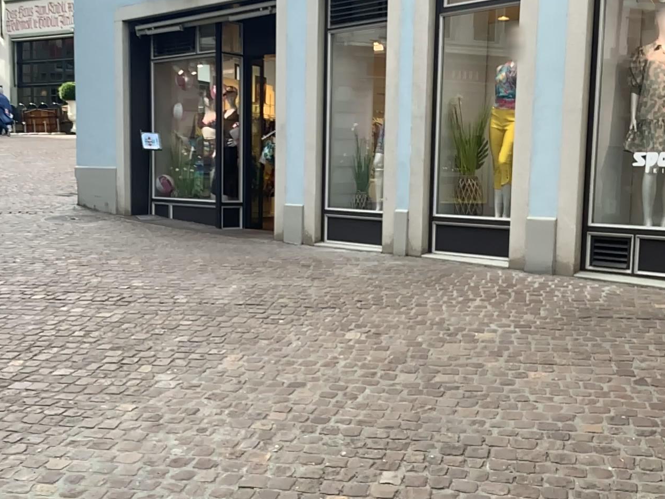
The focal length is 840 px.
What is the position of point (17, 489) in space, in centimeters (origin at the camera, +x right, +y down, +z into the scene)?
(-121, 92, 326)

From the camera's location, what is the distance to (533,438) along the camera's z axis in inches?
138

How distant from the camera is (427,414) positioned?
150 inches

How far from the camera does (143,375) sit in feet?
14.7

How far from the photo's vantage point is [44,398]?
13.8 ft

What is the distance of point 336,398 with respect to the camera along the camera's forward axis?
4.06 metres

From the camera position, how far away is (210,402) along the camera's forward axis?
13.3 feet

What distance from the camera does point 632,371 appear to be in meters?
4.26

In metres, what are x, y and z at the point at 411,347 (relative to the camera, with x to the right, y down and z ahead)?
(0.45, 0.56, 4.80)

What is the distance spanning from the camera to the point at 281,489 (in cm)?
315

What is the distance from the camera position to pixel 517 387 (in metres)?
4.10
